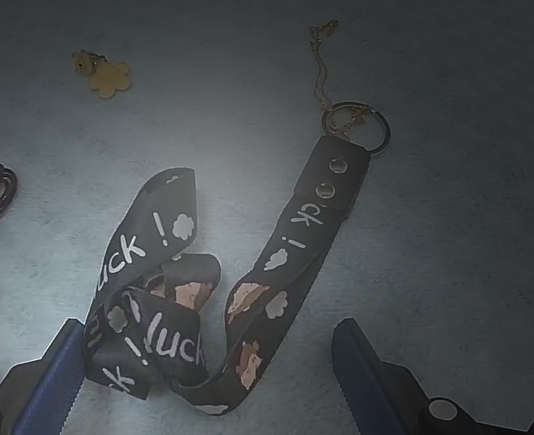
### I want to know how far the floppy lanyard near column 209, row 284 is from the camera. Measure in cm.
11.3 cm.

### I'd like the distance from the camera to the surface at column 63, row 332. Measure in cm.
9.7 cm.

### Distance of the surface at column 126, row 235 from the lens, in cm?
10.5 cm.

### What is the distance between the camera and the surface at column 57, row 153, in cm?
15.1 cm.

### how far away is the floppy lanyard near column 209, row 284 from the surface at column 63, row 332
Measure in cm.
4.4 cm.

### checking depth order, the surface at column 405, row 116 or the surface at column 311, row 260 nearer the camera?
The surface at column 311, row 260.

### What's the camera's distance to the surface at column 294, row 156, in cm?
15.1 cm.

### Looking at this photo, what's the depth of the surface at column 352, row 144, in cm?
15.0 cm.

